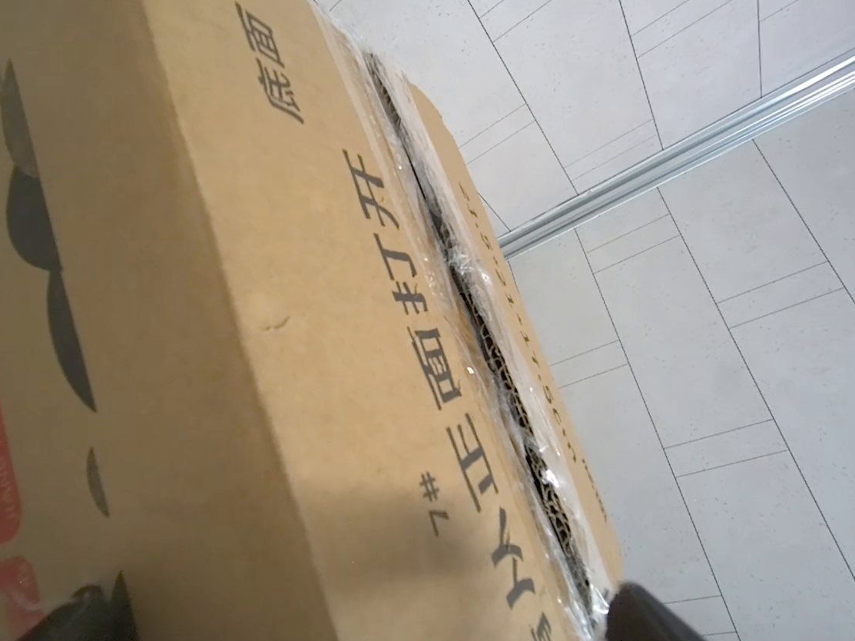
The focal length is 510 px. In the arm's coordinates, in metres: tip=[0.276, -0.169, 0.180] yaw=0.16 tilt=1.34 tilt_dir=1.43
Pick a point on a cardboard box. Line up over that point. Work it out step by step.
Cardboard box: pixel (154, 303)
Where the gripper would land: (354, 613)
Offset right in the image ≈ -0.053 m
Offset up in the image ≈ 0.035 m
Image right, in the arm's axes = (cos(yaw), sin(yaw)) = (cos(0.16), sin(0.16)) = (0.987, 0.159)
Image up, in the arm's axes = (-sin(yaw), cos(yaw)) = (-0.159, 0.987)
Move = offset right · image right + offset up · image up = -0.053 · (0.987, 0.159) + 0.035 · (-0.159, 0.987) = (-0.058, 0.026) m
Target = tip + move = (0.276, -0.169) + (-0.058, 0.026) = (0.218, -0.143) m
Length of the move = √((-0.058)² + 0.026²) = 0.064 m
Lined up before moving (within 0.02 m)? 0.064 ≥ 0.02, so no
